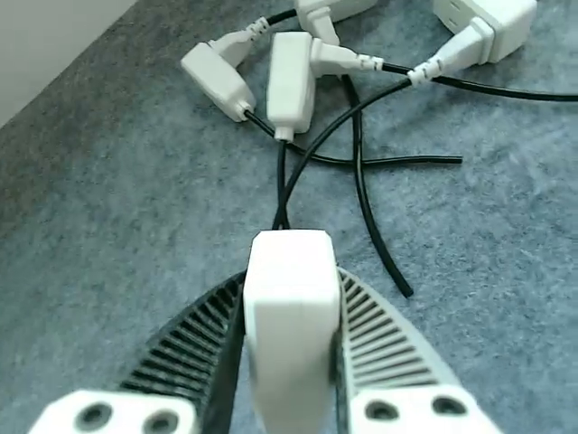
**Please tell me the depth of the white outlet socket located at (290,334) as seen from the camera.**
10.7cm

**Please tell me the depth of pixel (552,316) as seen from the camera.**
17.1cm

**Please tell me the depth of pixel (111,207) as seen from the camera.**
32.2cm

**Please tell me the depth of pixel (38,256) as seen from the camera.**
34.3cm

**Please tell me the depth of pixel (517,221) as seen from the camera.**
18.9cm

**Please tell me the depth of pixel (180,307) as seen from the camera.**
26.1cm

